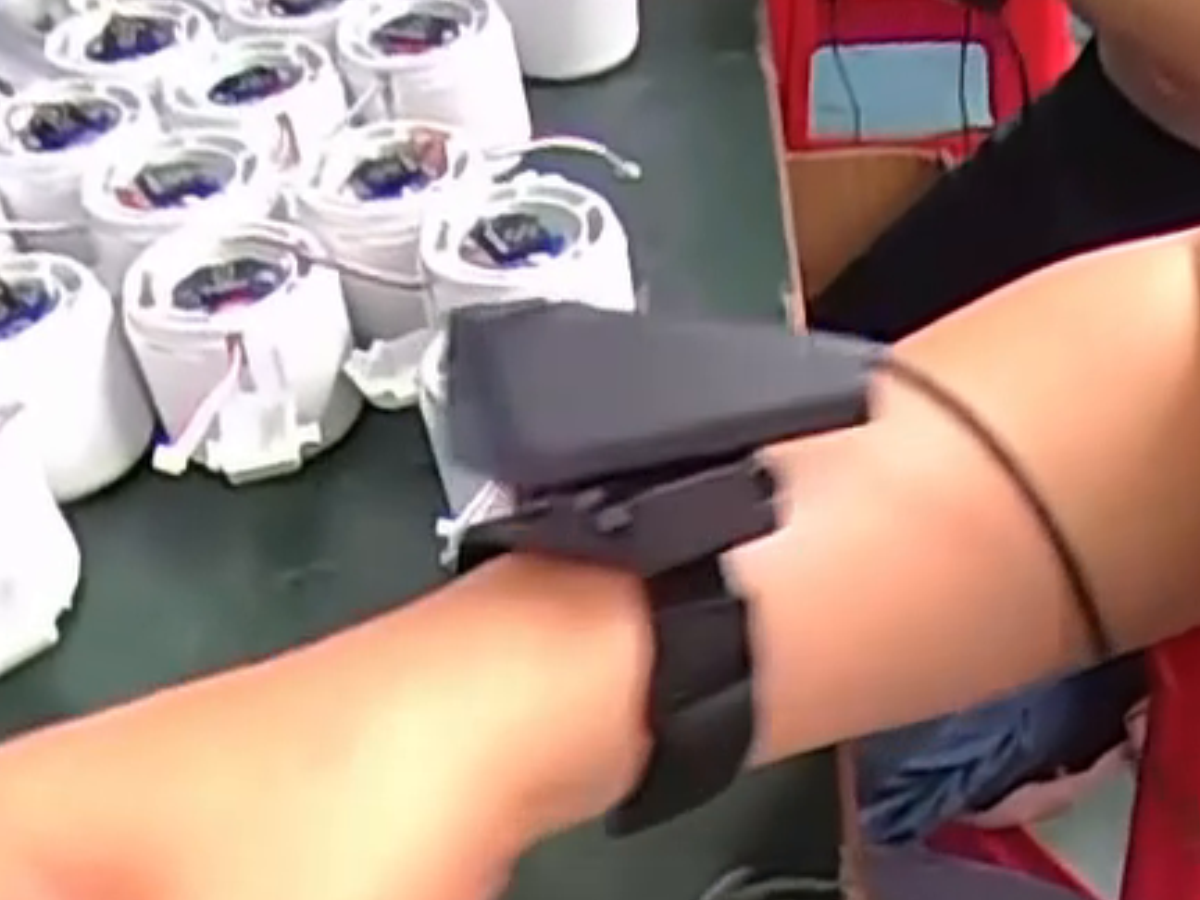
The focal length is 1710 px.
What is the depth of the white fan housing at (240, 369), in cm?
48.3
